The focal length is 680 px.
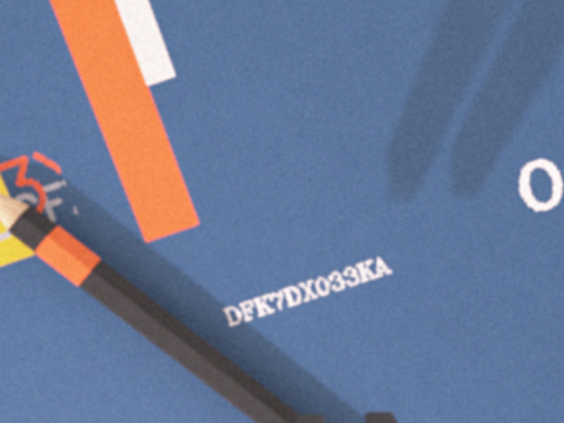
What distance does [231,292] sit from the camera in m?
0.157

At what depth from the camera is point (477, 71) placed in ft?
0.489

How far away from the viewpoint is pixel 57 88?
14.7 centimetres

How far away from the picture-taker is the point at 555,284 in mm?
159

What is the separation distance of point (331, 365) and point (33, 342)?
0.230 feet

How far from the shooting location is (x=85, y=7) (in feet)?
0.473

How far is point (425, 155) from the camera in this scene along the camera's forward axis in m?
0.152

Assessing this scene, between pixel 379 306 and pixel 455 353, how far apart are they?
0.022 meters

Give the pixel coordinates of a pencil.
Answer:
[157,325]

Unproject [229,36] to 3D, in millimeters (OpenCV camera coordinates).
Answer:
(-11, -37, 146)

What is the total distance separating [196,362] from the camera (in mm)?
152

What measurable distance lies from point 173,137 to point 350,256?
4.8cm

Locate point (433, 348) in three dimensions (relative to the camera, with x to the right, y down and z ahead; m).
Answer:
(0.036, 0.033, 0.161)

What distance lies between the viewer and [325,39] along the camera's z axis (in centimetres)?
14.7
